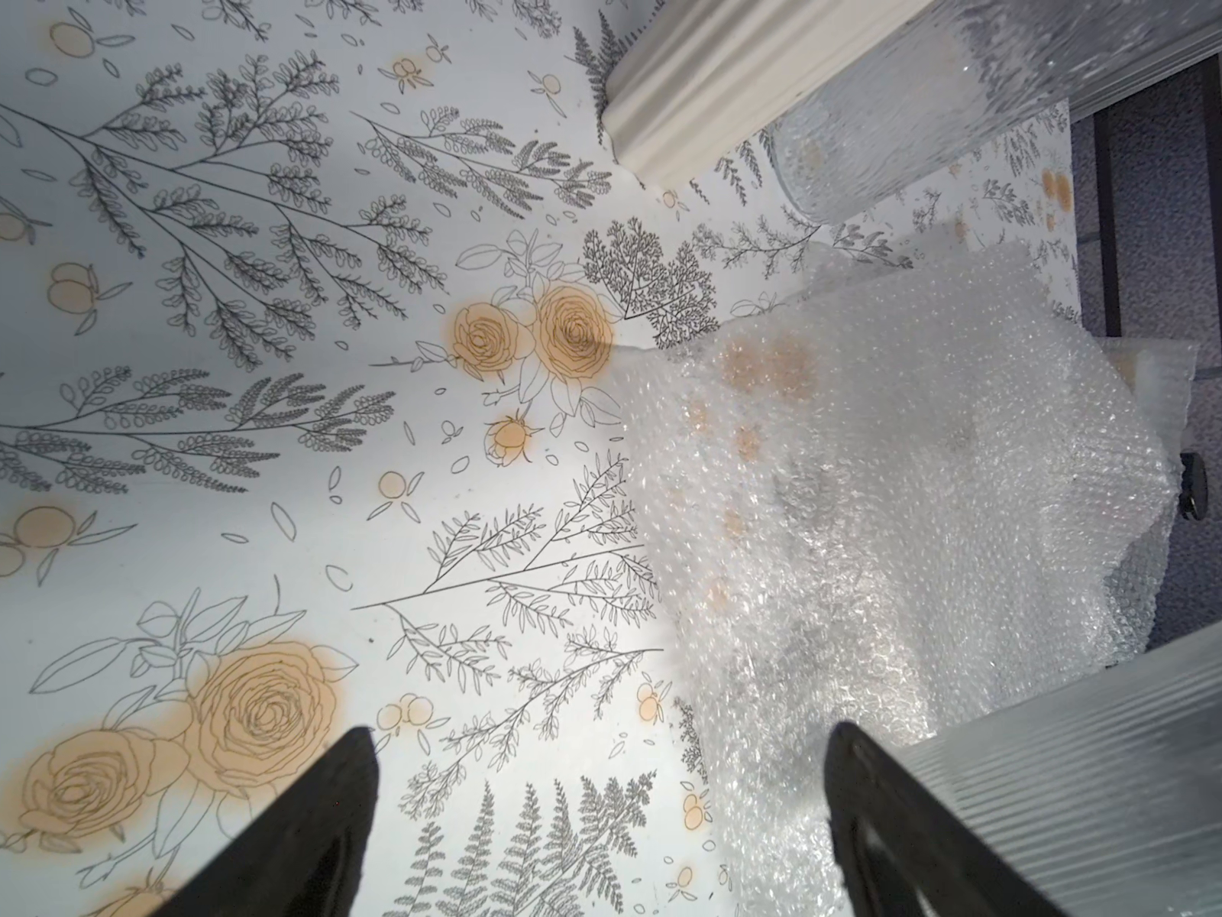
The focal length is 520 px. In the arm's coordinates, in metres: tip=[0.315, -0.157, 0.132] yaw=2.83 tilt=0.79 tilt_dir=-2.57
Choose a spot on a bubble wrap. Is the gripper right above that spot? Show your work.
Bubble wrap: at (839, 399)
Where the gripper would land: (430, 635)
Error right in the image ≈ 0.247 m
Error up in the image ≈ 0.109 m
Image right, in the arm's axes = (cos(yaw), sin(yaw)) = (cos(2.83), sin(2.83)) = (-0.952, 0.307)
Image up, in the arm's axes = (-sin(yaw), cos(yaw)) = (-0.307, -0.952)
Move = error right * image right + error up * image up = 0.247 * (-0.952, 0.307) + 0.109 * (-0.307, -0.952) = (-0.269, -0.028) m
Target = tip + move = (0.315, -0.157) + (-0.269, -0.028) = (0.046, -0.185) m
Distance to move = sqrt((-0.269)^2 + (-0.028)^2) = 0.270 m
Lined up (within 0.02 m)? 0.270 >= 0.02, so no
